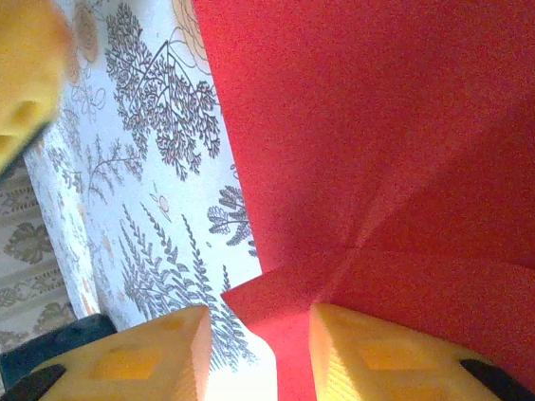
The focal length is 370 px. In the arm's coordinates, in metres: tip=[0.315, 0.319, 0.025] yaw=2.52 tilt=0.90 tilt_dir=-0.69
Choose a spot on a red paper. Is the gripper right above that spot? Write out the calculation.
Red paper: at (385, 84)
Spot straight below the gripper: (275, 314)
Error right in the image ≈ 0.020 m
Error up in the image ≈ 0.060 m
Image right, in the arm's axes = (cos(yaw), sin(yaw)) = (cos(2.52), sin(2.52)) = (-0.813, 0.582)
Image up, in the arm's axes = (-sin(yaw), cos(yaw)) = (-0.582, -0.813)
Move = error right × image right + error up × image up = 0.020 × (-0.813, 0.582) + 0.060 × (-0.582, -0.813) = (-0.051, -0.037) m
Goal = tip + move = (0.315, 0.319) + (-0.051, -0.037) = (0.264, 0.282) m
Length of the move = √((-0.051)² + (-0.037)²) = 0.063 m
Lined up (within 0.02 m)? 0.063 ≥ 0.02, so no
